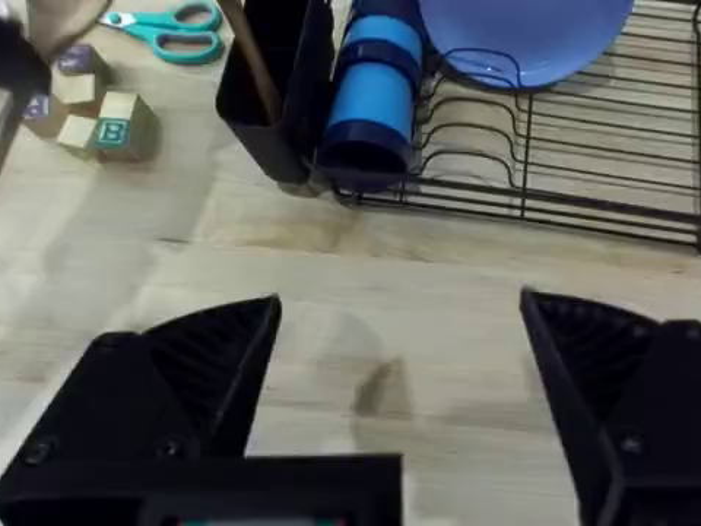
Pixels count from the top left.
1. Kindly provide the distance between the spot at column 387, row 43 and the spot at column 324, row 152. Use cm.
10.7
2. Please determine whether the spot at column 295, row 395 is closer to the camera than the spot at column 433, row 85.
yes
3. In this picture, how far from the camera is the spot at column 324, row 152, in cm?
43.3
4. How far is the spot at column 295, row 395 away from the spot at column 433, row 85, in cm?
32.4
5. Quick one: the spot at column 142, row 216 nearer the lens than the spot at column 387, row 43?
no
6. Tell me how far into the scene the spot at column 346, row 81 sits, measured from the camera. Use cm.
44.5
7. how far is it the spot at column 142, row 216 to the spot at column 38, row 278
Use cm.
10.4
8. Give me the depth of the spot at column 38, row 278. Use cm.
50.5
